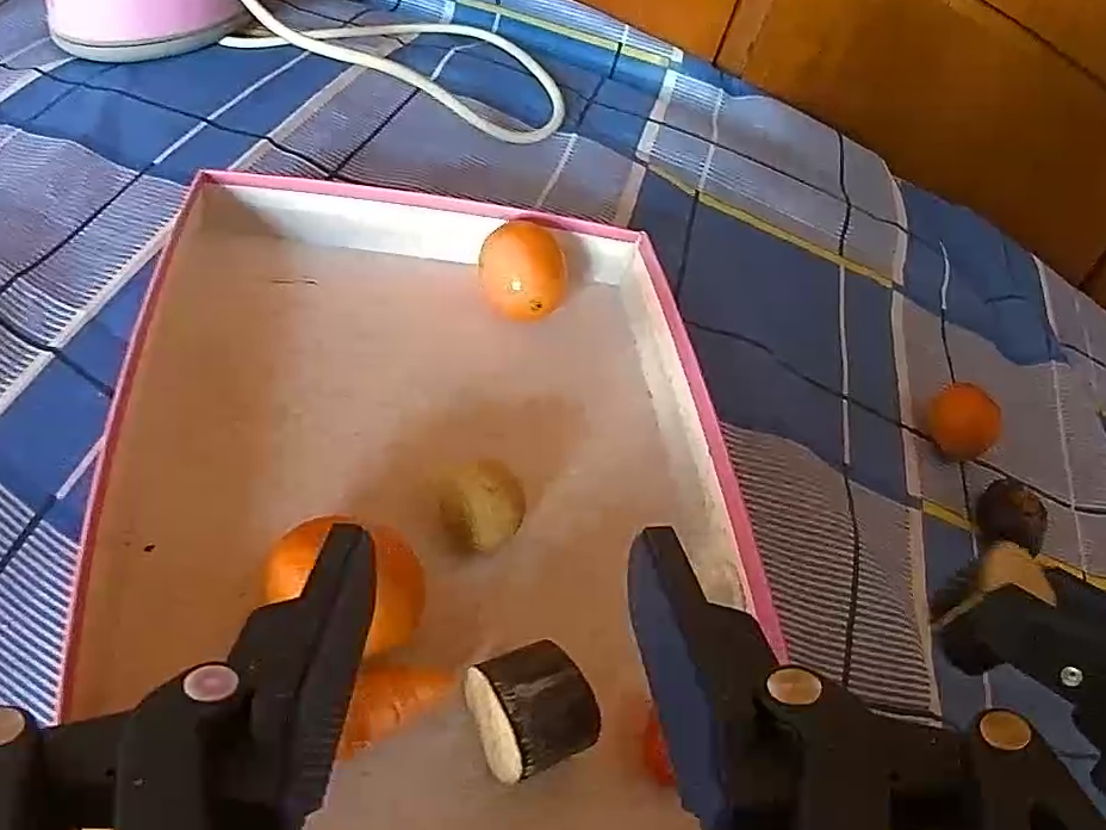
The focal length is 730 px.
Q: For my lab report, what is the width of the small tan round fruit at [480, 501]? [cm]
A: 2.5 centimetres or so.
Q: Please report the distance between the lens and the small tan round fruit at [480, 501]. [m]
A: Approximately 0.206 metres.
